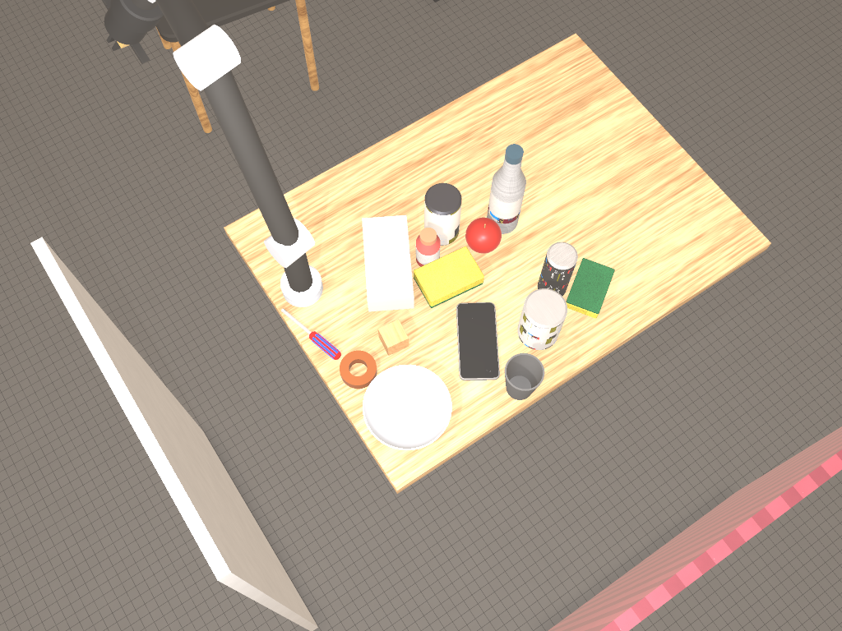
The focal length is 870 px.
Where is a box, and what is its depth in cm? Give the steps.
Pixel: (387, 263)
Edges: (384, 217), (391, 309)
Size in pixels = √((391 - 384)² + (309 - 217)²) = 92 px
Real size ≈ 17.6 cm
Distance from the camera = focal length × real size / size in pixels = 870 × 17.6 / 92 = 166.4 cm
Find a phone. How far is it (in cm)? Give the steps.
Pixel: (477, 341)
Edges: (476, 302), (479, 380)
Size in pixels = √((479 - 476)² + (380 - 302)²) = 78 px
Real size ≈ 14.7 cm
Distance from the camera = focal length × real size / size in pixels = 870 × 14.7 / 78 = 164.0 cm
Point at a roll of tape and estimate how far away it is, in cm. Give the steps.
Pixel: (358, 359)
Edges: (340, 369), (377, 369)
Size in pixels = 377 - 340 = 37 px
Real size ≈ 6.5 cm
Distance from the camera = focal length × real size / size in pixels = 870 × 6.5 / 37 = 152.8 cm
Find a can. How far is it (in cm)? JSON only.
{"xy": [558, 267], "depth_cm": 147.7}
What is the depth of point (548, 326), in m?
1.46
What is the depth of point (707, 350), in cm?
254.2
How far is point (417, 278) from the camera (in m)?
1.58
